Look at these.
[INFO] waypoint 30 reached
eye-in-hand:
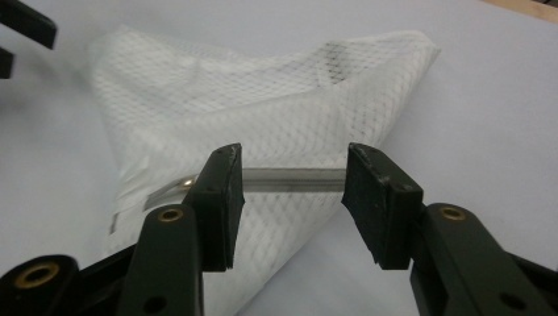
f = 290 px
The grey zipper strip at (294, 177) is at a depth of 7.0 inches.
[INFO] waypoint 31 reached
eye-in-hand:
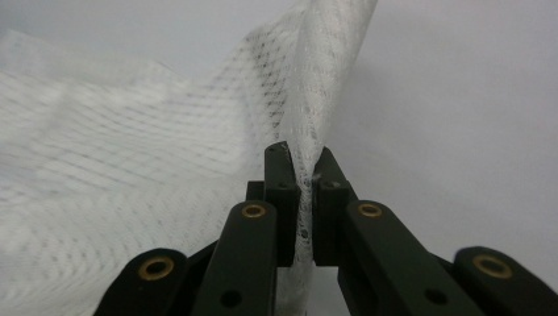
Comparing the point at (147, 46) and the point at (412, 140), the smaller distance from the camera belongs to the point at (412, 140).
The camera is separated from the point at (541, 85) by 5.8 inches.
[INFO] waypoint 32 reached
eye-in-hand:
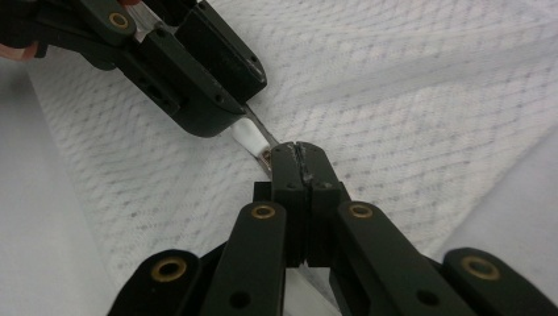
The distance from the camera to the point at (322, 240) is 3.0 inches.
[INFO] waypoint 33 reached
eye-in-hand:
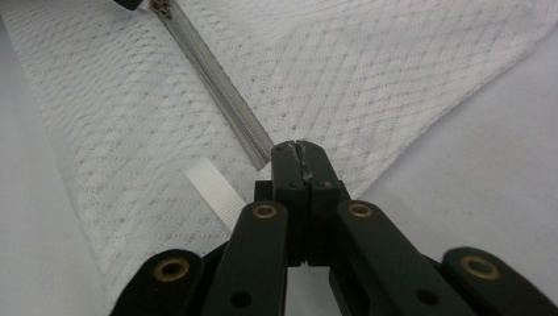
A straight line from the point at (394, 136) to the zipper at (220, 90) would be 3.1 inches long.
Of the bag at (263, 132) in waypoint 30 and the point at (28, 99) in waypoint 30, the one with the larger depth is the point at (28, 99) in waypoint 30.
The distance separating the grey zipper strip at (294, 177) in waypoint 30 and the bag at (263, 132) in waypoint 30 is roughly 1.9 inches.
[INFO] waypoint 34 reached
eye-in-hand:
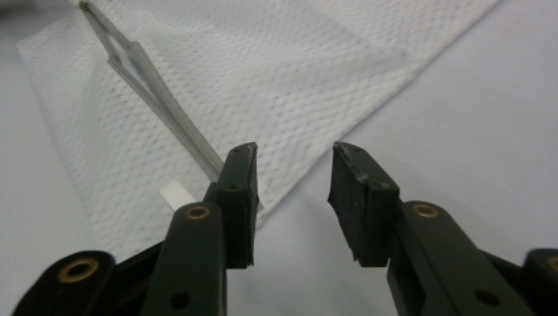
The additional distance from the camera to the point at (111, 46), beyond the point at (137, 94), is 1.8 inches.
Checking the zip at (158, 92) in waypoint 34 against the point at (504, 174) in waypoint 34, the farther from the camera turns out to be the zip at (158, 92) in waypoint 34.
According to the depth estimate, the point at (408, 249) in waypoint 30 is 3.0 inches from the camera.
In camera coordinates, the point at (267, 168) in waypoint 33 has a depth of 4.1 inches.
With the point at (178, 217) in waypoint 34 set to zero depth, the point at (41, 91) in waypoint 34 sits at 6.6 inches.
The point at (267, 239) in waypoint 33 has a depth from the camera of 2.4 inches.
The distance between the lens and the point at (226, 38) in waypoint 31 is 7.8 inches.
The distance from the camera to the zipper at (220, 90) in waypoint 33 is 5.1 inches.
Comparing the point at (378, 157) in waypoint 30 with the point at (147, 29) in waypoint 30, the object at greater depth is the point at (147, 29) in waypoint 30.
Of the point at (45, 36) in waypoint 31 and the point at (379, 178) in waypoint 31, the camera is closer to the point at (379, 178) in waypoint 31.
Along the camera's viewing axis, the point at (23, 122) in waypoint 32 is 6.7 inches out.
